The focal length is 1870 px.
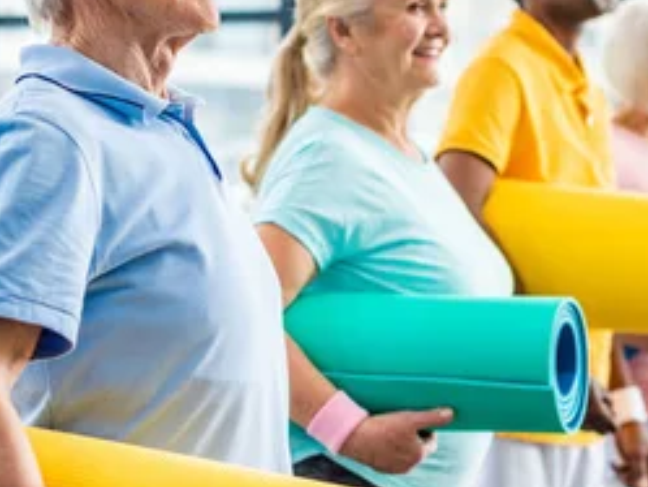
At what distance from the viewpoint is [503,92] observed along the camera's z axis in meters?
2.58

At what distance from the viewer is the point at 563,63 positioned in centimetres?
273

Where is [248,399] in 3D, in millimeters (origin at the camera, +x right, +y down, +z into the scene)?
(-59, 123, 1477)

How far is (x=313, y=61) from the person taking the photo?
2.33 metres

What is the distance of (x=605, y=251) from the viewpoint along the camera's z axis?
239 centimetres

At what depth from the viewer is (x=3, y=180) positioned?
134 cm

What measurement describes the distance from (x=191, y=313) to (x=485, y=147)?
1.17m

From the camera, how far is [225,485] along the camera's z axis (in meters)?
1.36

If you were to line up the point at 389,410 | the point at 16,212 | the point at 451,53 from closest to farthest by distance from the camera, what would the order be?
the point at 16,212, the point at 389,410, the point at 451,53

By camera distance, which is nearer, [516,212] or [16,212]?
[16,212]

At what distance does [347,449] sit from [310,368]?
0.32ft

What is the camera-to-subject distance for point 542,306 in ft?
6.45

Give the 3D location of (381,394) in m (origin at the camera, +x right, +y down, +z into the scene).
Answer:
(0.06, 0.17, 2.04)

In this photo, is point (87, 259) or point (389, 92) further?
point (389, 92)

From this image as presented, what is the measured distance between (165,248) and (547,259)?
1100 mm

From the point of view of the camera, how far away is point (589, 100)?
109 inches

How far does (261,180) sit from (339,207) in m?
0.20

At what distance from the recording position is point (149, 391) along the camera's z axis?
56.6 inches

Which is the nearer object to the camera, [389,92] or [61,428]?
[61,428]

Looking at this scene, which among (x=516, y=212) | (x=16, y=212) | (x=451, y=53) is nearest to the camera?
(x=16, y=212)

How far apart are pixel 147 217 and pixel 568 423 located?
758mm

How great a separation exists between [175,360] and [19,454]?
6.8 inches

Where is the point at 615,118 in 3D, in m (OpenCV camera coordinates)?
(0.51, -0.22, 3.27)
